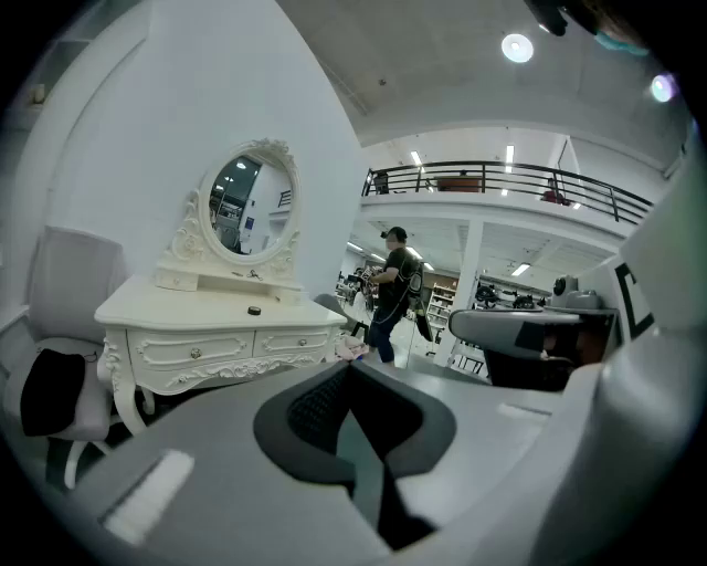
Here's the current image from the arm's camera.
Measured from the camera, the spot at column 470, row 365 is 263 centimeters away.
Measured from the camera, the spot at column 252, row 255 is 80 centimeters away.
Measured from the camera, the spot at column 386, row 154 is 415 centimeters away.
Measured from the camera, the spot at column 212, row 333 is 40 centimeters away.
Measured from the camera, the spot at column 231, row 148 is 56 centimeters away.
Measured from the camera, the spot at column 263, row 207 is 82 centimeters away.
